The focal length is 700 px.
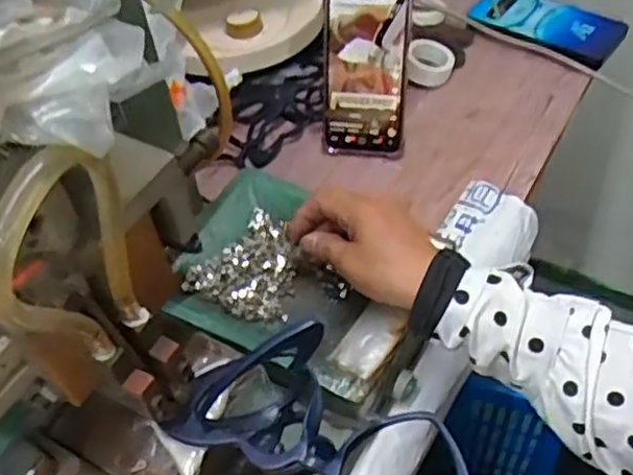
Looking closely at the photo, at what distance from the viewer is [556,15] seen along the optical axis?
2.553ft

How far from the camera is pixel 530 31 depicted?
0.781 metres

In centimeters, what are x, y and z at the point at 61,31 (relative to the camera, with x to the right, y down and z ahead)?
(-6.6, -5.3, 18.2)

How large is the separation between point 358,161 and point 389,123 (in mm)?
47

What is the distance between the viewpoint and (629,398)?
1.329 feet

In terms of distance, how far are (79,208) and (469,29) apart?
0.649 m

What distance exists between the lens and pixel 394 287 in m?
0.443

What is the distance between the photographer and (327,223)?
0.494 m

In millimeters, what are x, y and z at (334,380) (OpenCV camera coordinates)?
(12, 94, 452)

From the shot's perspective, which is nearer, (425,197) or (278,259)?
(278,259)

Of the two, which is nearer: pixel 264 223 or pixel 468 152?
pixel 264 223

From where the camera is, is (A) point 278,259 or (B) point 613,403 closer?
(B) point 613,403

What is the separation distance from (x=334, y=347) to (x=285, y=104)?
34.1 centimetres

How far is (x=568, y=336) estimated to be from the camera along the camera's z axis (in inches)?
16.48

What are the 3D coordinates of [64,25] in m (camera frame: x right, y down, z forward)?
(-0.065, -0.054, 0.181)

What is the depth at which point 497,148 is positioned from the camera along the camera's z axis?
671 mm

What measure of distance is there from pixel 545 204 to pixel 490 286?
0.848 m

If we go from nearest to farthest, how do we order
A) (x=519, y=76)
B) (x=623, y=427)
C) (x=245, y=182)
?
(x=623, y=427) < (x=245, y=182) < (x=519, y=76)

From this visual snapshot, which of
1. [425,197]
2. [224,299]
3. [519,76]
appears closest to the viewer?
[224,299]

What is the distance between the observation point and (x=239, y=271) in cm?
53.3

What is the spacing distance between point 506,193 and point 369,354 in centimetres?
25.2

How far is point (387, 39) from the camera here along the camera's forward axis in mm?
637

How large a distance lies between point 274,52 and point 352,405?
0.447 meters
